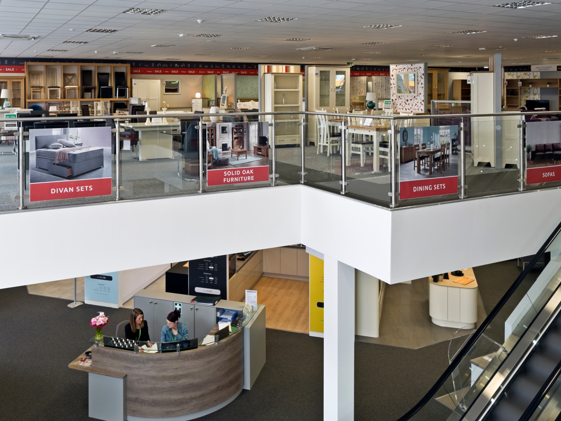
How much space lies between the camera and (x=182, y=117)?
6081 mm

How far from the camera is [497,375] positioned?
5823 millimetres

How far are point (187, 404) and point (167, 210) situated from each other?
2.94 m

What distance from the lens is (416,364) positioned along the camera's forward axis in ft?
30.1

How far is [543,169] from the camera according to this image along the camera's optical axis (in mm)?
6933

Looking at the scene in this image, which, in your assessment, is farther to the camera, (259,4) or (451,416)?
(259,4)

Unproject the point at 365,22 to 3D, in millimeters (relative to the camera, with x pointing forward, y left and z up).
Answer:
(9136, -1320, 2957)

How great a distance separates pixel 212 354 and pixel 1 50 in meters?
10.4

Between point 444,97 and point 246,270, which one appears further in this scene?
point 444,97

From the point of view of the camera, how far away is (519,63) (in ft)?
70.1

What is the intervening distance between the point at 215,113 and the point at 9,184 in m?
2.19

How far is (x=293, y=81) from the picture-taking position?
12656mm

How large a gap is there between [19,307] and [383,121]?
9.33 m

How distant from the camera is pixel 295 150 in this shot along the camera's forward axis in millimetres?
6855

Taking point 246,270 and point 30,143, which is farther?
point 246,270

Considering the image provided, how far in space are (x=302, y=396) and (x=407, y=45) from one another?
27.6 feet

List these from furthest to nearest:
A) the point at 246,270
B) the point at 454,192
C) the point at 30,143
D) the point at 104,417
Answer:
1. the point at 246,270
2. the point at 104,417
3. the point at 454,192
4. the point at 30,143

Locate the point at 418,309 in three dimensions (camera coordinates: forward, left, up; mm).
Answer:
(11739, -2744, -1980)

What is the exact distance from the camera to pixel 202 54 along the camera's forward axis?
51.9 ft

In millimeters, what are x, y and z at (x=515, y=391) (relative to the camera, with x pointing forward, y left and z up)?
(5634, -2223, -1717)

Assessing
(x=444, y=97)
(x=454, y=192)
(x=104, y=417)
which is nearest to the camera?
(x=454, y=192)

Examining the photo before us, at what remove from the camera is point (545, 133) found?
6.85 meters

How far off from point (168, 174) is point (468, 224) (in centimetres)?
326
